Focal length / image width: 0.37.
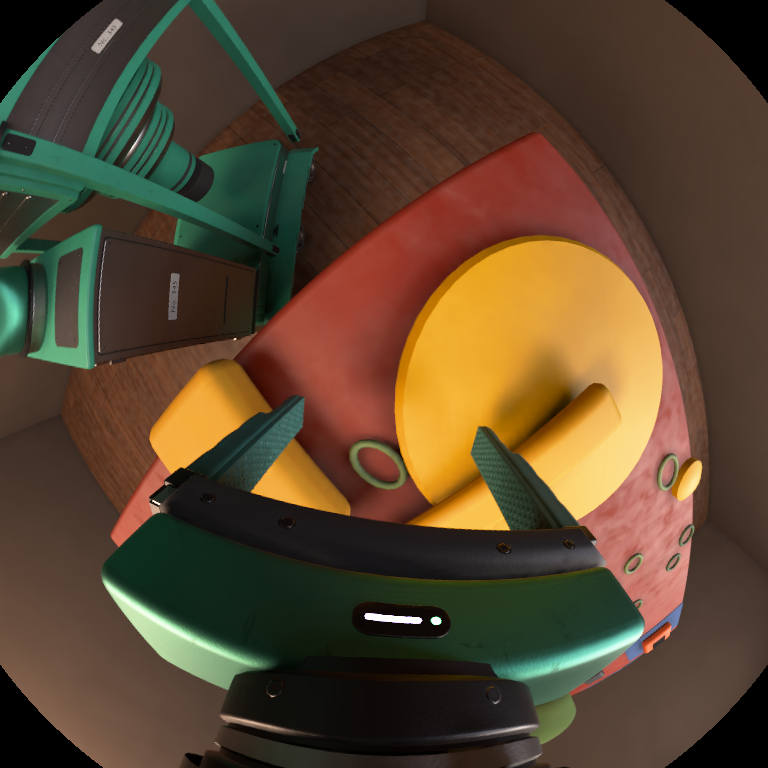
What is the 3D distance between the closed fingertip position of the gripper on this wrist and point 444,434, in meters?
0.056

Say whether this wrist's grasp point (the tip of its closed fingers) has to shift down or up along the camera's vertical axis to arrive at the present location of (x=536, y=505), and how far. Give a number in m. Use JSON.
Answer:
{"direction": "down", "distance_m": 0.022}

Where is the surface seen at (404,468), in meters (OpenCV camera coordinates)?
(0.019, 0.079, 0.259)

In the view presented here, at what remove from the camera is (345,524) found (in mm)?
69

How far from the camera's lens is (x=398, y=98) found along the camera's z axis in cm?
76.7

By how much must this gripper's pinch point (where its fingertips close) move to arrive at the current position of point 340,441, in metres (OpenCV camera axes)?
(-0.045, 0.023, 0.059)

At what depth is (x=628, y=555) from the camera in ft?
0.946

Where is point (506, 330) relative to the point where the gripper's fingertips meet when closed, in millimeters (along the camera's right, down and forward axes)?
(94, -75, 8)

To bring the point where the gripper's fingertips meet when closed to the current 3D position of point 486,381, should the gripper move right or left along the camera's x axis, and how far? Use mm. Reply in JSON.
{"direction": "right", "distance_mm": 79}

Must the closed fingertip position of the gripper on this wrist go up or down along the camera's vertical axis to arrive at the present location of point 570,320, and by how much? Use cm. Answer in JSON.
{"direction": "up", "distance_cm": 8.6}

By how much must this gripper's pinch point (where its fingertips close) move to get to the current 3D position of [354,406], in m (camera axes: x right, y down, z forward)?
(-0.031, -0.011, 0.051)

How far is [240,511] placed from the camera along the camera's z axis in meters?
0.064

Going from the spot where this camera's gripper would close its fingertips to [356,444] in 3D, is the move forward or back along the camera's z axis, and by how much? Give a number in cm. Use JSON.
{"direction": "forward", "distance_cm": 5.1}

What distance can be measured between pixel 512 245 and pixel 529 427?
0.157 metres

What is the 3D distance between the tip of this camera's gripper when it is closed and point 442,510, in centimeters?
9.4

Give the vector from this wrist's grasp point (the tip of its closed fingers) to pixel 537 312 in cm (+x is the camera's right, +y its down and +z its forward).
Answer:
(12.3, -9.1, 0.3)

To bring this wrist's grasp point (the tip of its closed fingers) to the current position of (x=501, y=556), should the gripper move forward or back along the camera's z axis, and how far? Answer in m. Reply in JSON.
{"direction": "back", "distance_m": 0.144}

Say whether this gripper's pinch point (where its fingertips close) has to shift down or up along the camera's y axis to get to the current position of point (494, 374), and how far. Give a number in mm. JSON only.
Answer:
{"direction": "up", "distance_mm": 39}

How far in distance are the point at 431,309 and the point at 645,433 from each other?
0.923 ft

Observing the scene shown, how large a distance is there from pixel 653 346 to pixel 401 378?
273 mm
